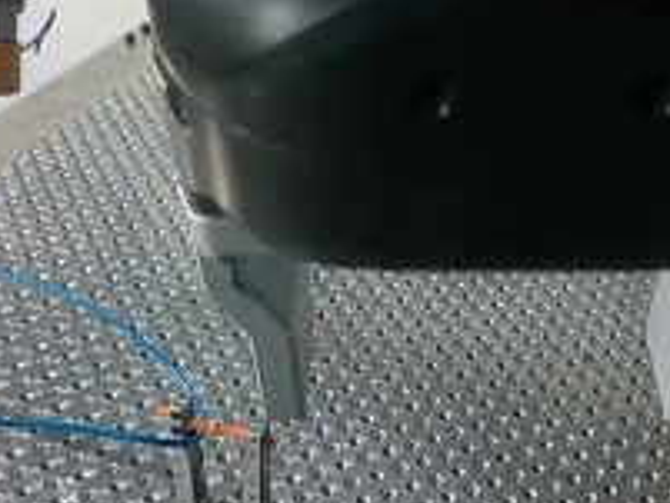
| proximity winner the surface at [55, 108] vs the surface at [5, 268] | surface at [5, 268] |
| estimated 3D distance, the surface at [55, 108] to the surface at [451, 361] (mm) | 438 |
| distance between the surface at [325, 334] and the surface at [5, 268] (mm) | 216 |
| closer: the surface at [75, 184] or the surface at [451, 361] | surface at [451, 361] |
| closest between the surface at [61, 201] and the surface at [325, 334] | surface at [325, 334] |
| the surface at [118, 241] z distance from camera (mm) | 714 |
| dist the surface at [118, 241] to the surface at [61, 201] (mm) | 69 |
